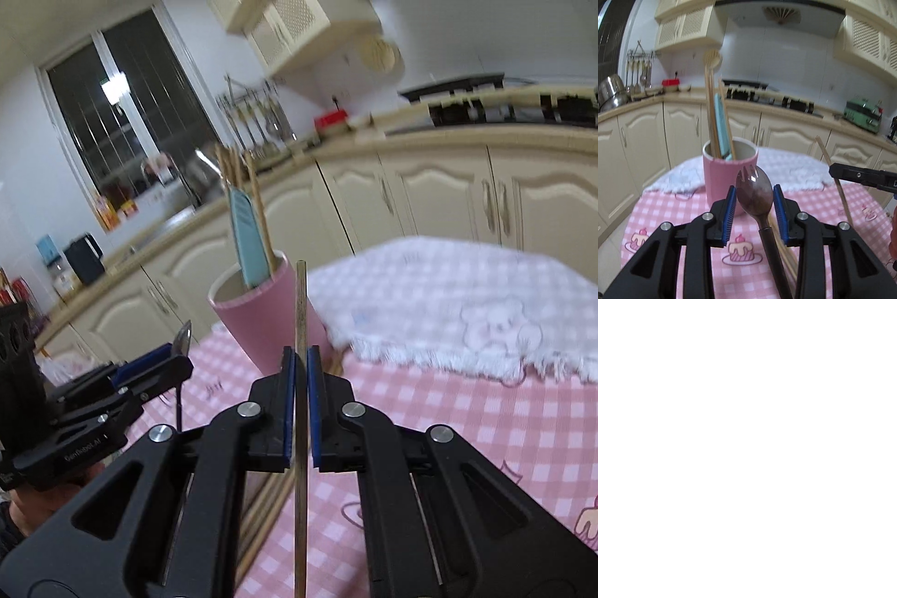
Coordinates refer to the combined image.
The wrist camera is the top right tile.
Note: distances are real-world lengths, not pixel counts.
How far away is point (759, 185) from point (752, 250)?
12.1 centimetres

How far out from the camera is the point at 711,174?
0.184 metres

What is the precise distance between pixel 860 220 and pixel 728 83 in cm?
99.5

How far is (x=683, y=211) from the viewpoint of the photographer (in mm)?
211

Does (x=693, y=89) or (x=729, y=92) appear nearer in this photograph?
(x=729, y=92)

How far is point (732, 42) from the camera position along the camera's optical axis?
3.688 feet

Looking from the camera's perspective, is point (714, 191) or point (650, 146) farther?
point (650, 146)

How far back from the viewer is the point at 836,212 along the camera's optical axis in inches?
9.18

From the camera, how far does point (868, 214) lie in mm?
213

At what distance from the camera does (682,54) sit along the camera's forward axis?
1311 millimetres

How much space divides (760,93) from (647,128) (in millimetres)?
870

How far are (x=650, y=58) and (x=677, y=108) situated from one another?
0.950 m

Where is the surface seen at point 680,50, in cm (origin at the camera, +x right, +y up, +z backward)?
(-81.3, 118.7, -124.8)

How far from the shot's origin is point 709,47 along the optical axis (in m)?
1.204

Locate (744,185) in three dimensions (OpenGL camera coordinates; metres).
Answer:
(-0.003, -0.032, -0.122)

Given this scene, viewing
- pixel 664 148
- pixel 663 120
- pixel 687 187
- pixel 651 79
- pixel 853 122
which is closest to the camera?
pixel 687 187

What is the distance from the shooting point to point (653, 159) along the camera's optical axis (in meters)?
1.014
